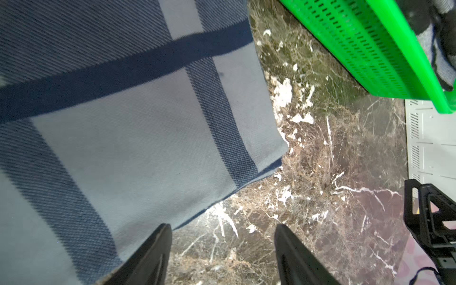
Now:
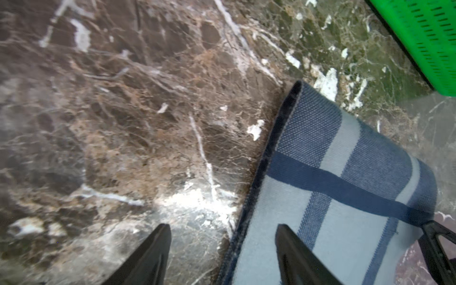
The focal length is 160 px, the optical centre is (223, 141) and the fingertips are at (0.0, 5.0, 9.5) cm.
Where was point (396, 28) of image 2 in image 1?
[330, 49]
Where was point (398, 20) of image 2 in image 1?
[330, 44]
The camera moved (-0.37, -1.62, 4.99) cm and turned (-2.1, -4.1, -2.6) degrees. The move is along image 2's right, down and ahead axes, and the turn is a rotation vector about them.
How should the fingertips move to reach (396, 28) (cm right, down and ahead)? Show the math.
In image 1: (330, 49)
Lens distortion: small
With the camera's turn undone = (330, 49) rotated by (2.1, 4.1, 2.6) degrees = (355, 41)
Disparity in x = 355 - 396 = -41 px
Pixels from centre = 355 - 223 = 132 px
Depth = (focal length * move right - pixels from centre * move ahead) / disparity = (160 * (-0.37) - 132 * 4.99) / (-41) = (-59.2 - 658.68) / (-41) = -717.88 / (-41) = 17.5 cm
Right of the camera ~ 19.0 cm
Down from the camera ~ -11.7 cm
From the fingertips = (right, down, depth) - fingertips = (19.0, -11.7, 17.5) - (0.0, 5.0, 9.5) = (19.0, -16.7, 8.0) cm
Between the fingers? no
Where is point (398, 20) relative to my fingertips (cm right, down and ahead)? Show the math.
In image 1: (330, 44)
Lens distortion: small
With the camera's turn undone = (330, 44) rotated by (2.1, 4.1, 2.6) degrees = (355, 36)
Disparity in x = 355 - 398 = -43 px
Pixels from centre = 355 - 223 = 132 px
Depth = (focal length * move right - pixels from centre * move ahead) / disparity = (160 * (-0.37) - 132 * 4.99) / (-43) = (-59.2 - 658.68) / (-43) = -717.88 / (-43) = 16.7 cm
Right of the camera ~ 18.4 cm
Down from the camera ~ -11.9 cm
From the fingertips = (right, down, depth) - fingertips = (18.4, -11.9, 16.7) - (0.0, 5.0, 9.5) = (18.4, -16.9, 7.2) cm
Between the fingers? no
